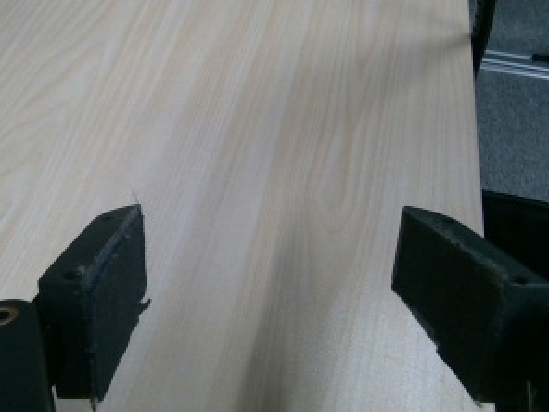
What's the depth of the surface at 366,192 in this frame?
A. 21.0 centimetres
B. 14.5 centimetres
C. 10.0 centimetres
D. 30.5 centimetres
A.
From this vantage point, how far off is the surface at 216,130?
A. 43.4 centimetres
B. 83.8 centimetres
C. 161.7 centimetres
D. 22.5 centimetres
D.
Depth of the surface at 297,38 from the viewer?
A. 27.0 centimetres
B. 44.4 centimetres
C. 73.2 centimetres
A.
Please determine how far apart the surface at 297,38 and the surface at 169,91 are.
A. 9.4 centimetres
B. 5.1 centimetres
A.
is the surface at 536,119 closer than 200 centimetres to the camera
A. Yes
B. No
A.
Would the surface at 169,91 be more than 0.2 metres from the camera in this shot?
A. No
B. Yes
B.
